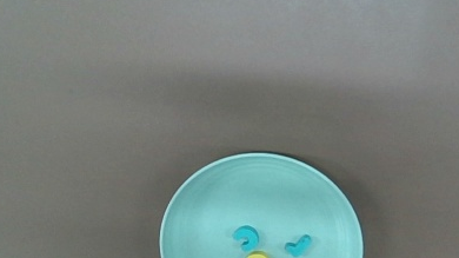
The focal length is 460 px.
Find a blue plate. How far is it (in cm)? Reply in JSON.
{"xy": [275, 196], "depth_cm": 44.4}
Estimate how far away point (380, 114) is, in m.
0.422
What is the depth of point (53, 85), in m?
0.432
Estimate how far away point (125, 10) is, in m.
0.410
